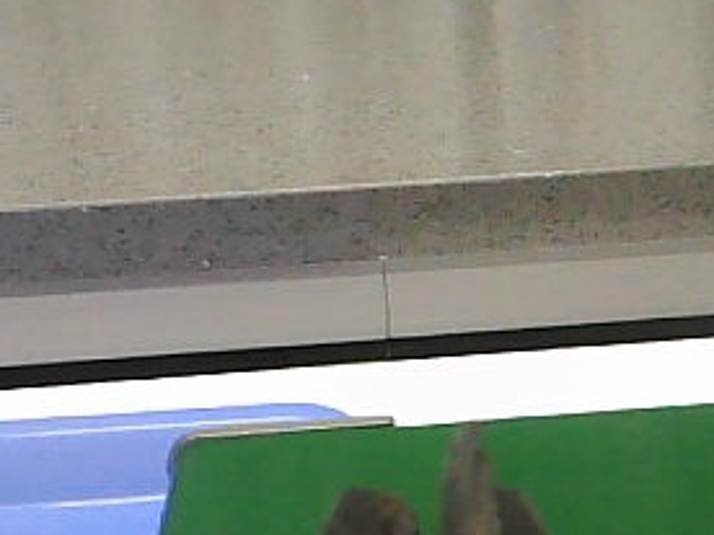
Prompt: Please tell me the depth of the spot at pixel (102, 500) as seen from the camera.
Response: I'd estimate 21.1 in.

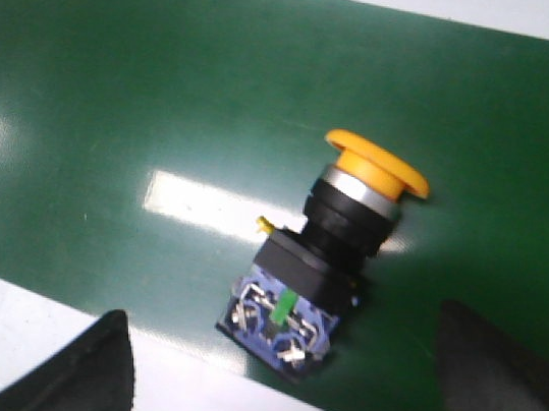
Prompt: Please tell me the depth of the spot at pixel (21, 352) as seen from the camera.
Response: I'd estimate 8.4 in.

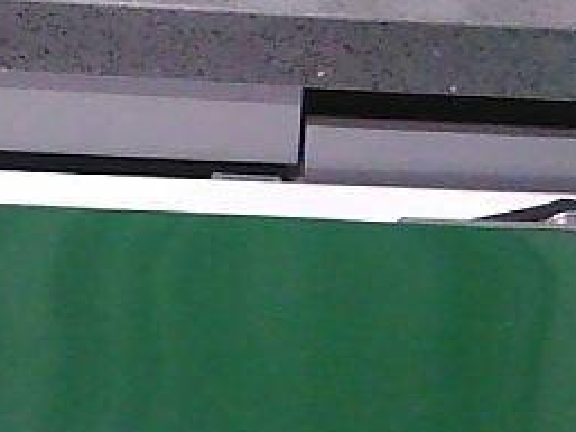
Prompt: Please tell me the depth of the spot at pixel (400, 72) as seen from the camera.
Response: I'd estimate 22.2 in.

